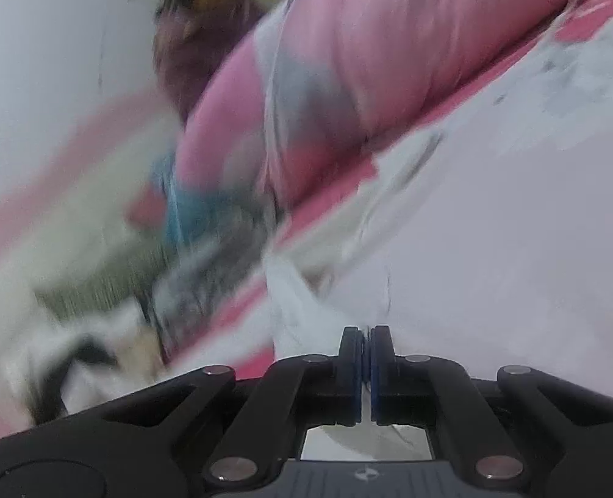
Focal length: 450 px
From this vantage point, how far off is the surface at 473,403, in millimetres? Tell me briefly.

The depth of the surface at 473,403 is 73 mm.

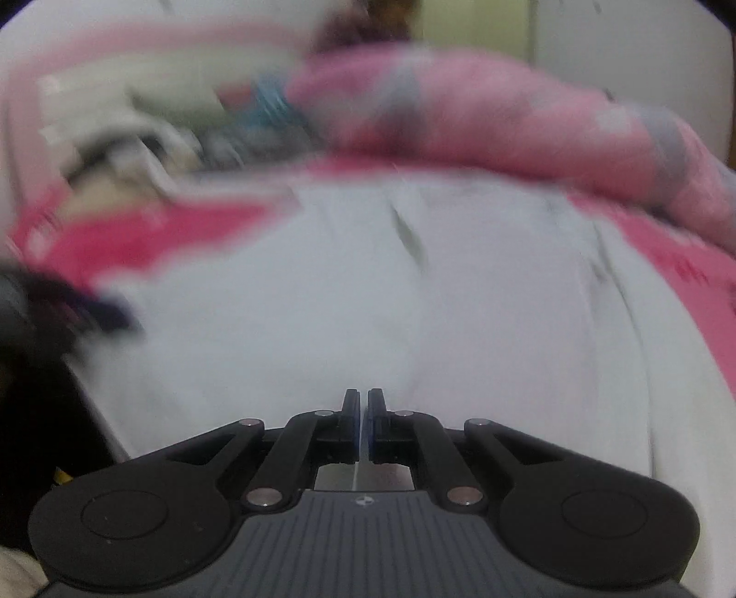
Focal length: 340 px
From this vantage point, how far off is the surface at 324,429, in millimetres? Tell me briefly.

The depth of the surface at 324,429 is 91 mm.

